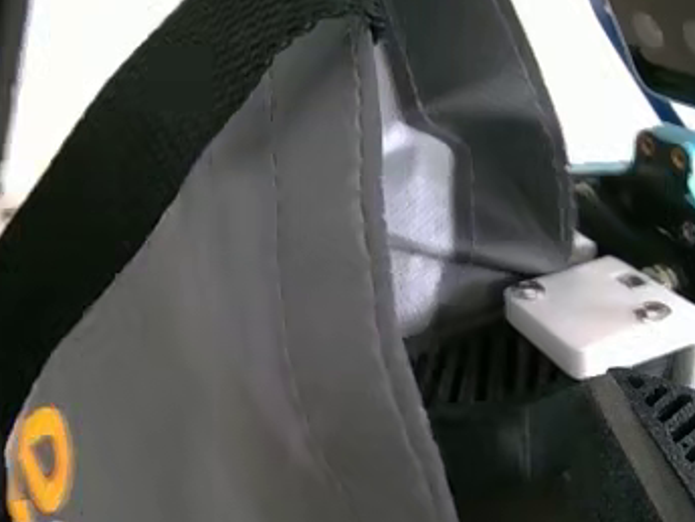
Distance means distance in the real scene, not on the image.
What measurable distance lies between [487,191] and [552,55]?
0.595 meters

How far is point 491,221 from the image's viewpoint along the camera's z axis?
19.1 centimetres

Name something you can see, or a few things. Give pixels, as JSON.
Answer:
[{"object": "black handle strap", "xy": [150, 116]}]

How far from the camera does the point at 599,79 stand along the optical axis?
2.357ft

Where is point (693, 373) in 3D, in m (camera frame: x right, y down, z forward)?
(0.078, 0.025, 0.177)

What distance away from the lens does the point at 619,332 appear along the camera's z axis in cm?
16.9

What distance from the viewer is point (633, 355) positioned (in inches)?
6.64

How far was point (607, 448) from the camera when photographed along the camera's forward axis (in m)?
0.100

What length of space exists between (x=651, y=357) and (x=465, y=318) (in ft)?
0.143

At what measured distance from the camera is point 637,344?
0.553ft

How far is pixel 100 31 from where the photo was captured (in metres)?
0.438

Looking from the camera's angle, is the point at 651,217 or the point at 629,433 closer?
the point at 629,433

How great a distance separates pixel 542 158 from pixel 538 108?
1.2cm

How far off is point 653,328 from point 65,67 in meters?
0.370

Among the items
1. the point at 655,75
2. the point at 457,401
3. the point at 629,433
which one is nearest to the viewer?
the point at 629,433

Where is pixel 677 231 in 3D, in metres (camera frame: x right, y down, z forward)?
(0.083, -0.007, 0.199)

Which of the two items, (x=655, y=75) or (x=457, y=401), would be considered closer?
(x=457, y=401)

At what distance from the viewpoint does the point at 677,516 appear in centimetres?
8.3
